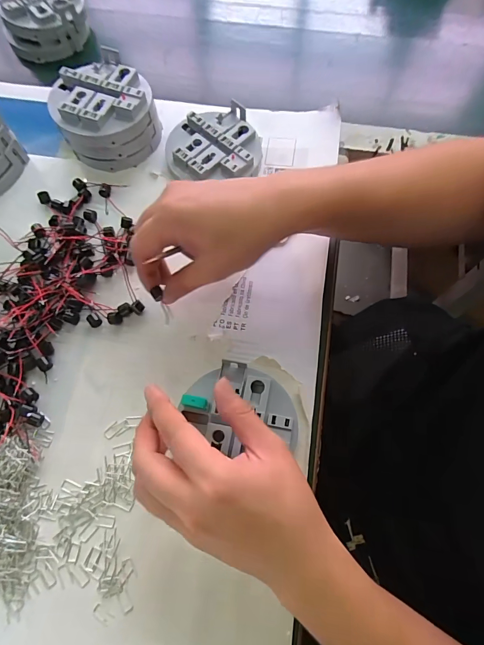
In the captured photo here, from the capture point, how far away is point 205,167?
38.0 cm

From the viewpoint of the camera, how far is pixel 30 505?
0.899ft

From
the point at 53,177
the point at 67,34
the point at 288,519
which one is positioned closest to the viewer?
the point at 288,519

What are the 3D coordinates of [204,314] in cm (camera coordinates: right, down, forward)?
(-3.6, -0.6, 34.3)

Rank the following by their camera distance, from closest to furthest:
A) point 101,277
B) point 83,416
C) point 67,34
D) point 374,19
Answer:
point 83,416 → point 101,277 → point 67,34 → point 374,19

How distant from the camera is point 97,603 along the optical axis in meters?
0.25

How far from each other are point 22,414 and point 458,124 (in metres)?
1.38

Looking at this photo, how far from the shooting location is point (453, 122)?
112.4cm

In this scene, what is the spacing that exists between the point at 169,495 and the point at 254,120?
42.0cm

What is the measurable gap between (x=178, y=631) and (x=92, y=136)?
0.44 metres

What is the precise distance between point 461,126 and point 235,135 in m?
1.10

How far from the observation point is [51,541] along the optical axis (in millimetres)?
267

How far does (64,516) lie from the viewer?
0.27 meters

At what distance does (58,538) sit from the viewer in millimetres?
268

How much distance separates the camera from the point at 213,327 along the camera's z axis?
33.8 centimetres

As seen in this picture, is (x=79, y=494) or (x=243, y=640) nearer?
(x=243, y=640)

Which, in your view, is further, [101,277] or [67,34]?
[67,34]

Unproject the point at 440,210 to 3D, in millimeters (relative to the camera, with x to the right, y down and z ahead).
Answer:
(173, -96, 318)

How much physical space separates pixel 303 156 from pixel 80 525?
0.45m

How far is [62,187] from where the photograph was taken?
39.5 cm

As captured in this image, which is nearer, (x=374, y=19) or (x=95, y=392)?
(x=95, y=392)

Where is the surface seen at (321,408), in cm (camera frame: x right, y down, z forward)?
(7.3, 8.0, 31.5)
